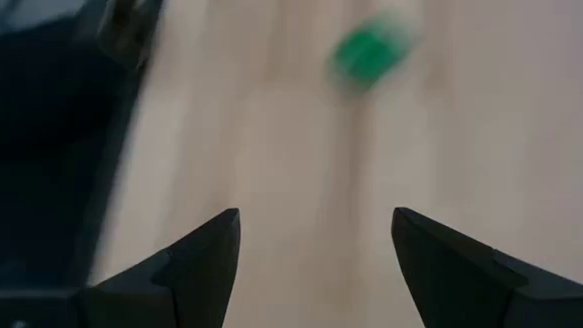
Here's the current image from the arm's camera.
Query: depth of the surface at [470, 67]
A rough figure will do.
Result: Roughly 219 mm from the viewpoint.
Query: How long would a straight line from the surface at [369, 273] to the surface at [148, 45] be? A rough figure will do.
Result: Somewhere around 247 mm.
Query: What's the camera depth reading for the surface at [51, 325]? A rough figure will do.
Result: The camera is 36 mm from the surface at [51, 325].
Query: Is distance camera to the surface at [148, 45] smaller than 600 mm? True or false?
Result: True.
